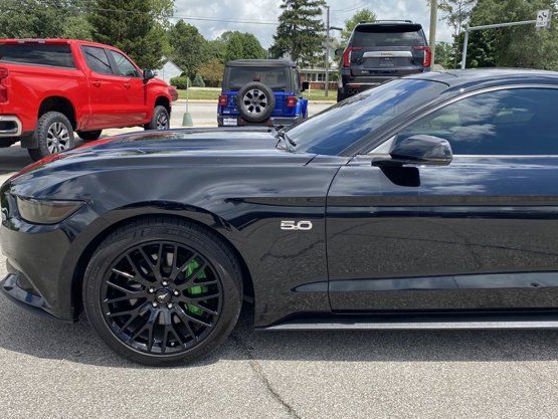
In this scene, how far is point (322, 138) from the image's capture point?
3008 millimetres

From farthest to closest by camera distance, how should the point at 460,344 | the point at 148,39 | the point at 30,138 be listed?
the point at 148,39, the point at 30,138, the point at 460,344

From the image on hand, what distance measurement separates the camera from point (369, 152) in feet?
8.91

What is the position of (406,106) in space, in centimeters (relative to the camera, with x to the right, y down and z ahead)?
(71, -58, 287)

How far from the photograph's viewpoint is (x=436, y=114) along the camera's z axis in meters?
2.78

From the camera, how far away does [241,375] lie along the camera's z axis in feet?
8.73

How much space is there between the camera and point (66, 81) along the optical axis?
8069mm

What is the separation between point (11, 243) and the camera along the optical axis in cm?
273

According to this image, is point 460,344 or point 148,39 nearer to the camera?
point 460,344

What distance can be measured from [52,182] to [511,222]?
239cm

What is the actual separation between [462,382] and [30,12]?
233 ft

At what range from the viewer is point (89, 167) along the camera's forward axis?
2.70 meters

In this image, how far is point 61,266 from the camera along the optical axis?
2.60m

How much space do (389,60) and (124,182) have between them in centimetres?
895

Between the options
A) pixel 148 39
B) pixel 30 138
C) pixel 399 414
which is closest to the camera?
pixel 399 414

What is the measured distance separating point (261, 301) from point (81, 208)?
1035 millimetres

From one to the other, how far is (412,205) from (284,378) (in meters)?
1.10

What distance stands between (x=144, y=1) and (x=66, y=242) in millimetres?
43722

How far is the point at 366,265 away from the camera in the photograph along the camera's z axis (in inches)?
105

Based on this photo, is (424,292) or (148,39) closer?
(424,292)

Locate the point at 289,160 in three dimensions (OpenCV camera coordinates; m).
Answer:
(0.05, -0.26, 2.73)

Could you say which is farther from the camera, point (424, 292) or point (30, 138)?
point (30, 138)

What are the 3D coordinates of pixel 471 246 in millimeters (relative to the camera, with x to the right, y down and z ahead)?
(993, 193, 2688)
